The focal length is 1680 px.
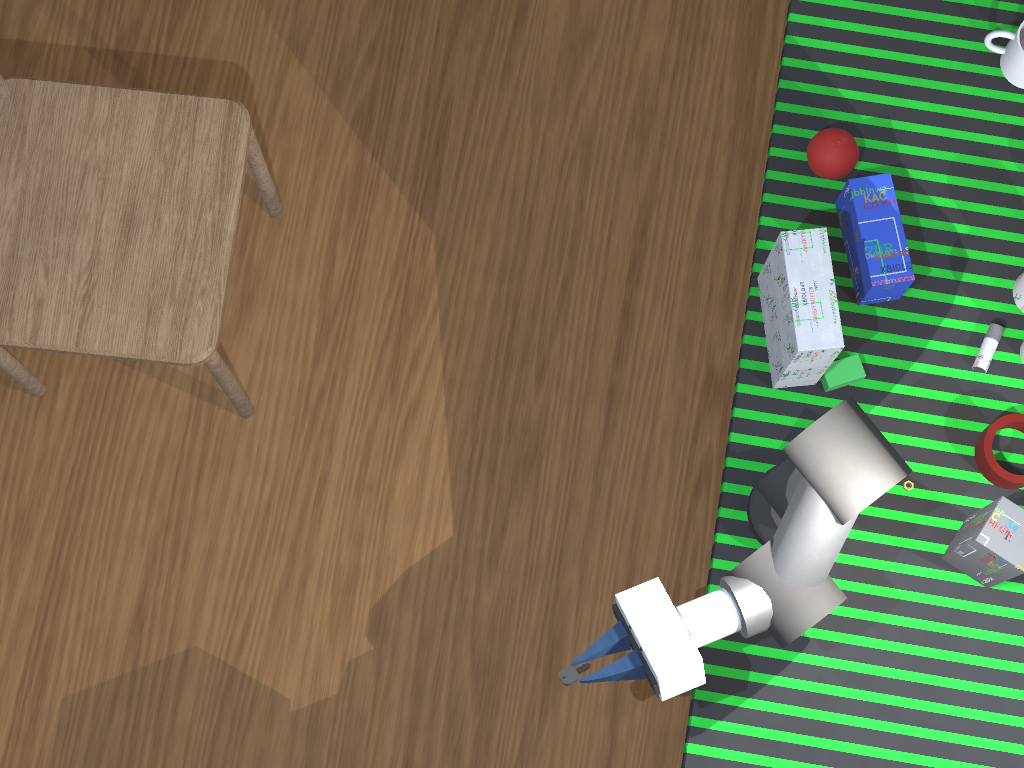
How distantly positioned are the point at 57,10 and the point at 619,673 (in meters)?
1.89

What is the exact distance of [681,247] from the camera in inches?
122.12

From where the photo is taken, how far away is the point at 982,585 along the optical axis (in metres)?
2.33

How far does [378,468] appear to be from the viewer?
3002mm

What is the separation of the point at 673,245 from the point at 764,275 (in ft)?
2.43

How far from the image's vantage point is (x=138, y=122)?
8.736ft

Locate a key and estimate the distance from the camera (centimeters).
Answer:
(572, 674), 201.6 centimeters

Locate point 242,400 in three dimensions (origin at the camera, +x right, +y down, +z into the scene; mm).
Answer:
(-465, 28, 2903)

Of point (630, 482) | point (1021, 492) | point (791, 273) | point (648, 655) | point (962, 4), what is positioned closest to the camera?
point (648, 655)

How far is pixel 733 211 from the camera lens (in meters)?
3.12

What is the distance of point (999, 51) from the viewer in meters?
2.49

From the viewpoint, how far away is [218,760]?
2.88 meters

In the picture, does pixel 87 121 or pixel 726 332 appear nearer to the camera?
pixel 87 121

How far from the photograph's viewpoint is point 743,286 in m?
3.08

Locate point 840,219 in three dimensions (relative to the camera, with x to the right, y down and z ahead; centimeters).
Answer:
(47.6, -23.9, 244.0)

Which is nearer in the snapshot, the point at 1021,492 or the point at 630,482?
the point at 1021,492

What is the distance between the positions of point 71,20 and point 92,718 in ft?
4.29

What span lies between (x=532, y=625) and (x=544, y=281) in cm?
62.8

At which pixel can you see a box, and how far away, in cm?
(990,544), 216.4 cm
